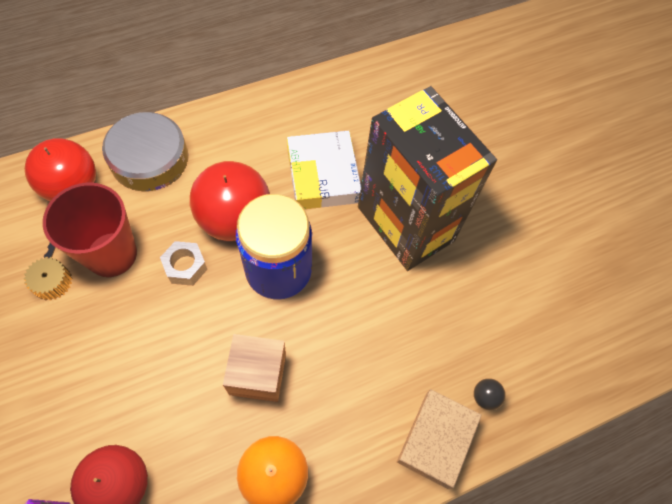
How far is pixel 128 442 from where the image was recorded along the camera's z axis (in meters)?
0.542

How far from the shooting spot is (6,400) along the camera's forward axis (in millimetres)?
552

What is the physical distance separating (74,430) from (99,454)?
6.9 centimetres

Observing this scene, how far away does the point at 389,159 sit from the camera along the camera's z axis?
20.42 inches

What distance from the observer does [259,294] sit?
59.9 cm

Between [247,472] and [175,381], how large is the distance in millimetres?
126

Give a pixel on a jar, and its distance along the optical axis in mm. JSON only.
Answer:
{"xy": [275, 246], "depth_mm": 513}

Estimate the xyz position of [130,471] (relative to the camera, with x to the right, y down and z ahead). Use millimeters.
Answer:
(-168, 179, 488)

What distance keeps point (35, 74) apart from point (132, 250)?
146.1 centimetres

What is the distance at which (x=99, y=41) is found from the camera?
183.6 cm

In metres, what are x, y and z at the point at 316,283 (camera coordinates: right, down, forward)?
(-0.020, 0.033, 0.613)

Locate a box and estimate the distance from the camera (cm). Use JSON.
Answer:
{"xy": [439, 439], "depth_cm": 53.0}

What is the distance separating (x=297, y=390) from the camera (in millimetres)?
567

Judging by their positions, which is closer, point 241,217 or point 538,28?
point 241,217

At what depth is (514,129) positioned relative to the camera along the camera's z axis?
705 millimetres

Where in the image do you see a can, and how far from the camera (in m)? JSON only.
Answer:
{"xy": [145, 151], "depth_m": 0.629}

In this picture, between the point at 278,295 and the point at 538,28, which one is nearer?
the point at 278,295

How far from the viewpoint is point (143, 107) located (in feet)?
5.715

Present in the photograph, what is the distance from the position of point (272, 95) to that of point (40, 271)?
32.1cm
